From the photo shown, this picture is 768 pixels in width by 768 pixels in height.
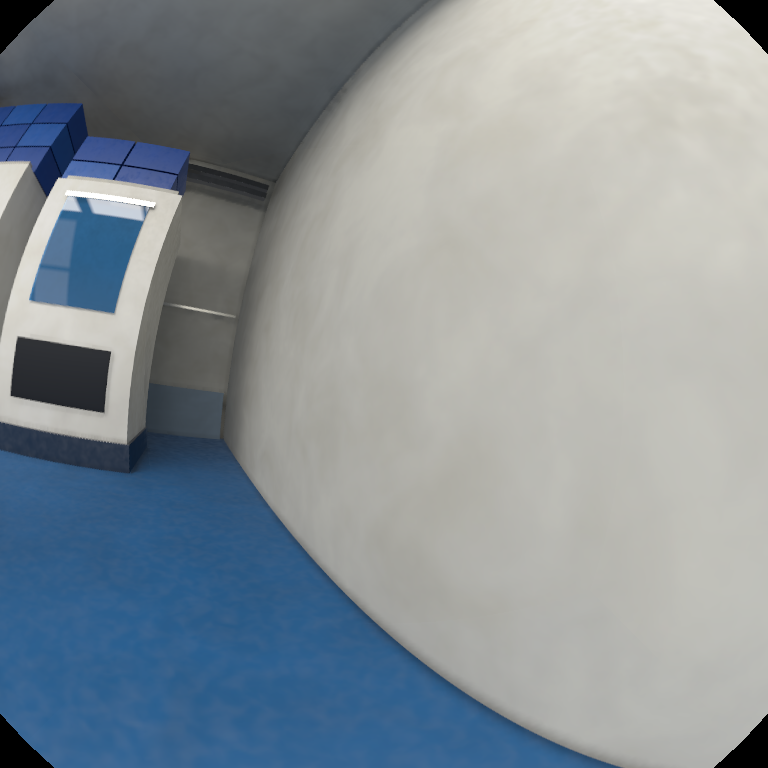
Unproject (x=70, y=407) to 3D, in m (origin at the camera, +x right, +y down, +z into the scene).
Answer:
(-1.863, 0.140, 1.120)

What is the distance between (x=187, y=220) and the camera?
289.6 cm

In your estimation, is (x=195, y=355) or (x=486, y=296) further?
(x=195, y=355)

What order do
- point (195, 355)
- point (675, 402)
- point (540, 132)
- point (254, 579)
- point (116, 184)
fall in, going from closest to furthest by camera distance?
point (675, 402) → point (540, 132) → point (254, 579) → point (116, 184) → point (195, 355)

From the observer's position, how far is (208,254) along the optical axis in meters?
3.111

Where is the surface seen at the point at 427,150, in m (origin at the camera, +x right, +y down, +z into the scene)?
(0.132, -0.708, 0.730)

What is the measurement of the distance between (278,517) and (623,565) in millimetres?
1398

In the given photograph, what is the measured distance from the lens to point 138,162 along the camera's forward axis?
1.313 metres

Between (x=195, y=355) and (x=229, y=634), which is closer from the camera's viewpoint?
(x=229, y=634)

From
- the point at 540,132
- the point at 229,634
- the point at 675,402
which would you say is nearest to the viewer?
the point at 675,402

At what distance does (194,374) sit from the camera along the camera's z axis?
10.103 feet

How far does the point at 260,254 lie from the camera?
2900 millimetres

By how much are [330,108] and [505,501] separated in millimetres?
3323

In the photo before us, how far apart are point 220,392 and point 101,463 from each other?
2090 millimetres

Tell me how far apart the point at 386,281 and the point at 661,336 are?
67.6cm

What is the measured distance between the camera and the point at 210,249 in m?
3.121

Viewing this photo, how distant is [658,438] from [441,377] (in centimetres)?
41.2

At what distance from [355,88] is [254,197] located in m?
2.160

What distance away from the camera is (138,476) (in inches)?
53.08

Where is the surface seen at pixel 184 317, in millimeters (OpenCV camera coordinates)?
(-2337, -779, 2988)

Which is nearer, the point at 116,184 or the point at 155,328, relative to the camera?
the point at 116,184

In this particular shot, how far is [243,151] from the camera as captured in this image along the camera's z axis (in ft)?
9.285

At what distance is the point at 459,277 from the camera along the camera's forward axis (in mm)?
590
